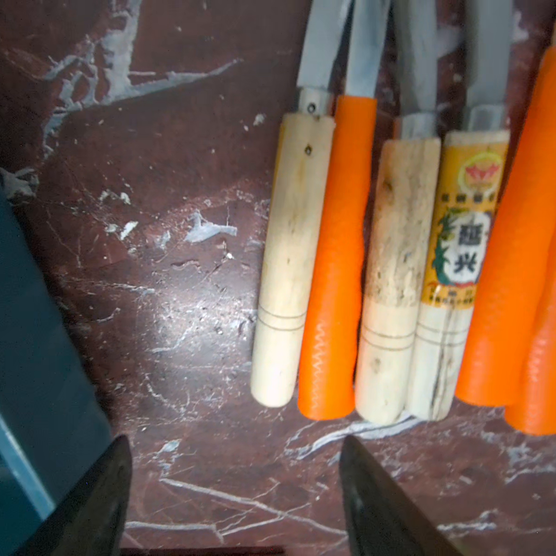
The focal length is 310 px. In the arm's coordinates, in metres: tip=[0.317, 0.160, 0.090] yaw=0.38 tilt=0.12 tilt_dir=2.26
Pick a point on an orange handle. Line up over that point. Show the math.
Orange handle: at (326, 400)
Spot straight below the gripper: (242, 320)
Offset right in the picture ~ 0.045 m
Offset up in the picture ~ -0.033 m
Picture right, in the arm's axes = (cos(yaw), sin(yaw)) = (cos(0.38), sin(0.38)) = (0.929, 0.371)
Picture up, in the arm's axes = (-sin(yaw), cos(yaw)) = (-0.371, 0.929)
Move = offset right * picture right + offset up * picture up = 0.045 * (0.929, 0.371) + (-0.033) * (-0.371, 0.929) = (0.054, -0.014) m
New position = tip + move = (0.317, 0.160) + (0.054, -0.014) = (0.371, 0.146) m
Distance to move = sqrt(0.054**2 + (-0.014)**2) = 0.056 m
Already lined up (within 0.02 m)? 0.056 >= 0.02, so no
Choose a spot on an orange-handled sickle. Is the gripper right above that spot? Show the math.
Orange-handled sickle: at (511, 279)
Spot straight below the gripper: (242, 320)
Offset right in the picture ~ 0.118 m
Offset up in the picture ~ 0.033 m
Picture right, in the arm's axes = (cos(yaw), sin(yaw)) = (cos(0.38), sin(0.38)) = (0.929, 0.371)
Picture up, in the arm's axes = (-sin(yaw), cos(yaw)) = (-0.371, 0.929)
Move = offset right * picture right + offset up * picture up = 0.118 * (0.929, 0.371) + 0.033 * (-0.371, 0.929) = (0.097, 0.074) m
New position = tip + move = (0.317, 0.160) + (0.097, 0.074) = (0.414, 0.234) m
Distance to move = sqrt(0.097**2 + 0.074**2) = 0.122 m
Lined up (within 0.02 m)? 0.122 >= 0.02, so no
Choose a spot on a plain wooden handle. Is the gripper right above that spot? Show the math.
Plain wooden handle: at (307, 132)
Spot straight below the gripper: (242, 320)
Offset right in the picture ~ 0.024 m
Offset up in the picture ~ 0.087 m
Picture right, in the arm's axes = (cos(yaw), sin(yaw)) = (cos(0.38), sin(0.38)) = (0.929, 0.371)
Picture up, in the arm's axes = (-sin(yaw), cos(yaw)) = (-0.371, 0.929)
Move = offset right * picture right + offset up * picture up = 0.024 * (0.929, 0.371) + 0.087 * (-0.371, 0.929) = (-0.010, 0.090) m
New position = tip + move = (0.317, 0.160) + (-0.010, 0.090) = (0.307, 0.250) m
Distance to move = sqrt((-0.010)**2 + 0.090**2) = 0.091 m
Lined up (within 0.02 m)? 0.091 >= 0.02, so no
